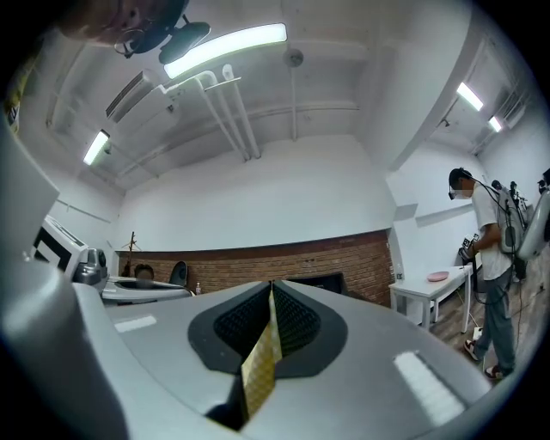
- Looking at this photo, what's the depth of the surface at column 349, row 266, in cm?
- Around 139.7 cm.
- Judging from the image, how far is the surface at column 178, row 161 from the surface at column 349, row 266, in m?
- I get 3.299 m.
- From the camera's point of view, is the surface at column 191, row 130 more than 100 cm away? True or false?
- True
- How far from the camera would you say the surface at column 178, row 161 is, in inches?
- Around 81.0 in.
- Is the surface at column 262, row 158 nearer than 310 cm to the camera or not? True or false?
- True
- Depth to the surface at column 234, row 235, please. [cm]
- It's 158.8 cm away.
